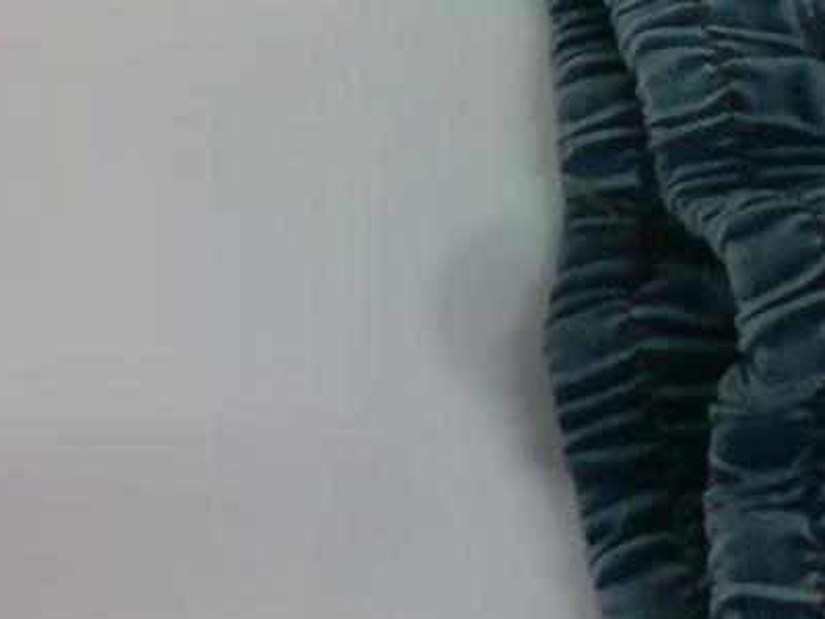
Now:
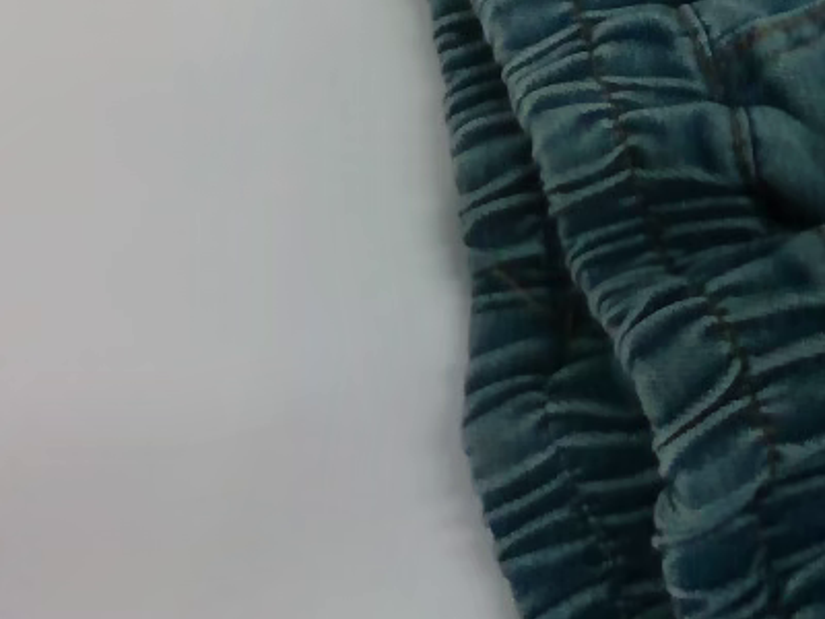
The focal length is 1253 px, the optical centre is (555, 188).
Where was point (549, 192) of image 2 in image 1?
[650, 126]
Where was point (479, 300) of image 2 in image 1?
[571, 223]
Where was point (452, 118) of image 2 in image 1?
[558, 54]
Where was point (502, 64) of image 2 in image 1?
[611, 7]
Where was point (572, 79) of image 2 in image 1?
[679, 24]
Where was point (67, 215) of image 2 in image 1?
[184, 116]
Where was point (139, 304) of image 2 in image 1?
[246, 202]
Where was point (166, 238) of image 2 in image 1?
[276, 144]
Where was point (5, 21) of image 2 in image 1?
out of view
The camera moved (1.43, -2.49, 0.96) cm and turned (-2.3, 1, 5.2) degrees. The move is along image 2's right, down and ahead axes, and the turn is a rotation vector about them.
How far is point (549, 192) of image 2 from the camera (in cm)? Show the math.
Same point in image 1: (650, 126)
Lens distortion: small
Without the rotation = (650, 126) rotated by (2.3, -1, -5.2) degrees = (620, 68)
Parallax in y = 68 - 192 = -124 px
Pixels from centre = 68 - 188 = -120 px
Depth = (focal length × move down - pixels from centre × move ahead) / parallax = (1253 × (-2.49) - (-120) × 0.96) / (-124) = (-3119.97 - (-115.2)) / (-124) = -3004.77 / (-124) = 24.2 cm
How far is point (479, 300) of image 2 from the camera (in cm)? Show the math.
Same point in image 1: (571, 223)
Lens distortion: small
Without the rotation = (571, 223) rotated by (2.3, -1, -5.2) degrees = (550, 172)
Parallax in y = 172 - 300 = -128 px
Pixels from centre = 172 - 188 = -16 px
Depth = (focal length × move down - pixels from centre × move ahead) / parallax = (1253 × (-2.49) - (-16) × 0.96) / (-128) = (-3119.97 - (-15.36)) / (-128) = -3104.61 / (-128) = 24.3 cm
